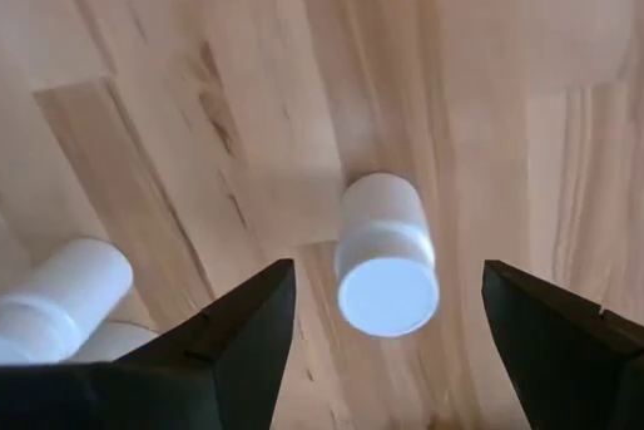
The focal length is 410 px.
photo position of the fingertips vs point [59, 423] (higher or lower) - higher
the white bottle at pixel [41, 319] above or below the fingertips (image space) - below
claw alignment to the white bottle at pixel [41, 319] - left 145 millimetres, then down 50 millimetres
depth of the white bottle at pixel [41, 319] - 171 millimetres
